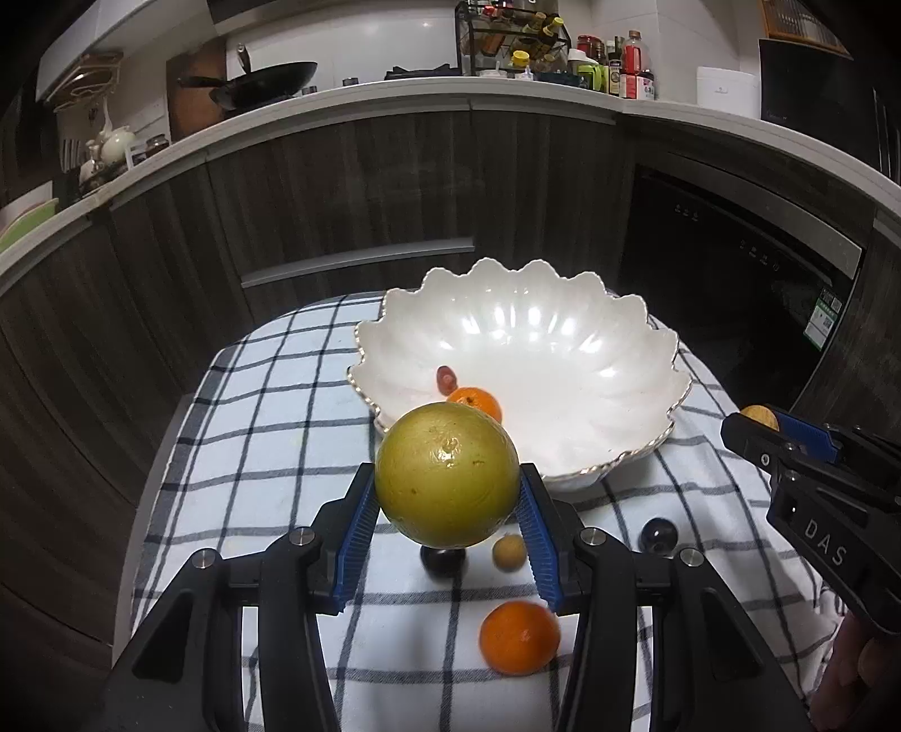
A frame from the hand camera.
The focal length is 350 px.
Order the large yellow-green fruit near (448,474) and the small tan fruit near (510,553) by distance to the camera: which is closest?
large yellow-green fruit
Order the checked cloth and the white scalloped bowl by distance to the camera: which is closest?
checked cloth
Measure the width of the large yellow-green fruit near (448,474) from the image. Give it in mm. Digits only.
42
